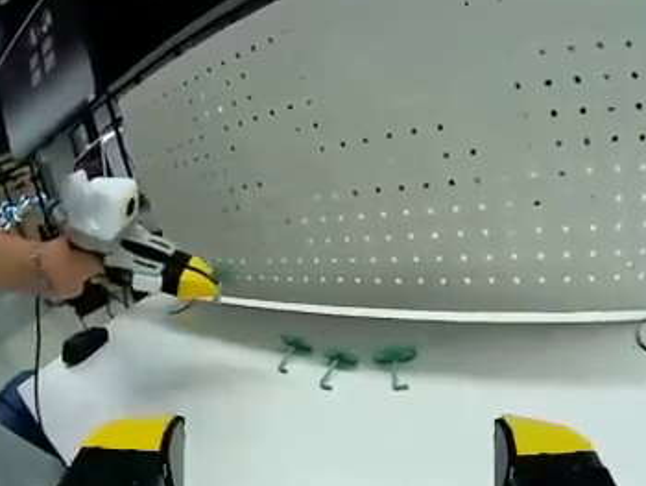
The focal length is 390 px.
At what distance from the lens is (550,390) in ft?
0.867

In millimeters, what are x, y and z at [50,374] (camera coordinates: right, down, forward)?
(-461, 222, 515)

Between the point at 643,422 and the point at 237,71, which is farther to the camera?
the point at 237,71

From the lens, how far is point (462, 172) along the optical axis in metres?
0.334

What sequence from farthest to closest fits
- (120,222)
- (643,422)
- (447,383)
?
(120,222) > (447,383) > (643,422)

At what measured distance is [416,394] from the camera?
1.045 feet

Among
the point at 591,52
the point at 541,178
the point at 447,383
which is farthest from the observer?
the point at 447,383

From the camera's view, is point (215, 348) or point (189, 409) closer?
point (189, 409)

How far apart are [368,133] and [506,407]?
27.7cm

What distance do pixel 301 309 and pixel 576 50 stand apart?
0.442m

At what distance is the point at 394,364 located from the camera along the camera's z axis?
36.6cm

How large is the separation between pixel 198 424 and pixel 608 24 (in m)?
0.518

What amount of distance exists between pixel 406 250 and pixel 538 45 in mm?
240

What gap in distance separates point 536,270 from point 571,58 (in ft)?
0.648

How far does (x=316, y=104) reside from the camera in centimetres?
38.2

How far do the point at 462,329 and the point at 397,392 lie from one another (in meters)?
0.106

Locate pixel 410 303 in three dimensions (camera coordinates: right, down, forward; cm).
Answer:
(9.8, 6.9, 42.7)

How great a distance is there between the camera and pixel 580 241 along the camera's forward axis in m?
0.298

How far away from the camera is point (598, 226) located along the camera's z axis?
283mm

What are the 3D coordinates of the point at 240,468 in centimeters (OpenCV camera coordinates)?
(-7.0, 19.0, 28.5)

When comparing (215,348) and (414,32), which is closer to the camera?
(414,32)

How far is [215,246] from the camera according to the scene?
1.872ft

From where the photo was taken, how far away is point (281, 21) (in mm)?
357
